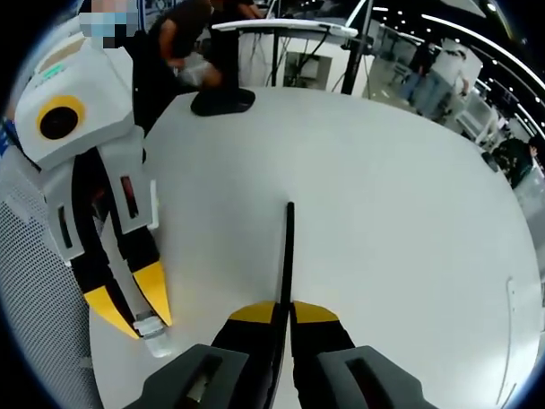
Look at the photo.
Is point (303, 113) farther from the camera than point (113, 192), or is it the other way around? point (303, 113)
How much is the distance from point (384, 285) to point (124, 204)? In cm, please. 19.7
Guess how far point (384, 285) is from the lens. In cm, please. 12.7
Distance of point (419, 156) relative to point (279, 221)? In cm, please. 26.3
Point (279, 221) is it farther from camera than point (419, 156)? (Y/N) N.
Checking: how far is point (303, 113) from point (261, 306)? In cm, please. 26.5
Is point (261, 306) nearer than 20 centimeters to the camera or not? (Y/N) Y.
From the viewpoint of this shot, is point (124, 204) under 21 centimeters away? (Y/N) Y.
